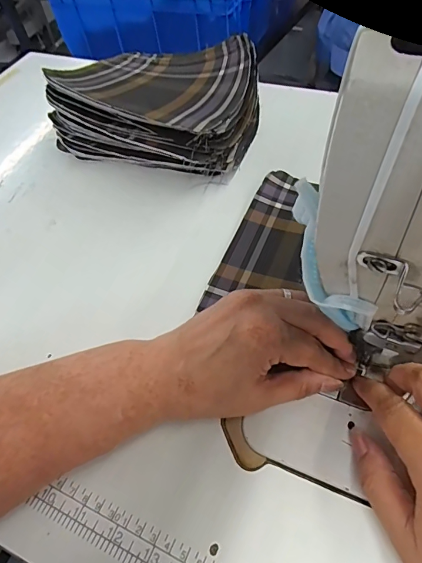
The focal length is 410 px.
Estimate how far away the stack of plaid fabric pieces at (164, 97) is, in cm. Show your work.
Edge pixels: (48, 117), (258, 83)
Actual span ≈ 23.0 cm
Apparent span = √((258 − 48)² + (117 − 83)²) = 213 px
Depth = focal length × actual span ÷ apparent span = 410 × 23.0 ÷ 213 = 44.3 cm
